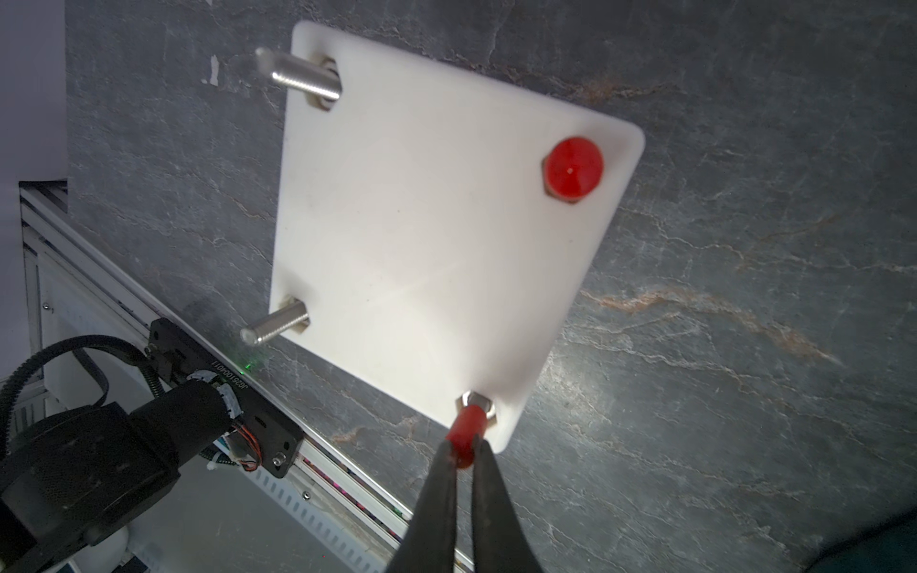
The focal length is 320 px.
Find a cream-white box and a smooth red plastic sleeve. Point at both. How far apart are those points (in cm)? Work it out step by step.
Cream-white box: pixel (422, 224), depth ≈ 10.1 cm
Smooth red plastic sleeve: pixel (469, 422), depth ≈ 10.3 cm
Difference across the image ≈ 6.0 cm
Depth difference = 10.3 - 10.1 = 0.2 cm
Distance = √(difference across the image² + depth difference²) = √(6.0² + 0.2²) = 6.0 cm
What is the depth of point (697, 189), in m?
0.17
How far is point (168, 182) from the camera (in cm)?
28.5
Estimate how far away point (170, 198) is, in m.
0.29
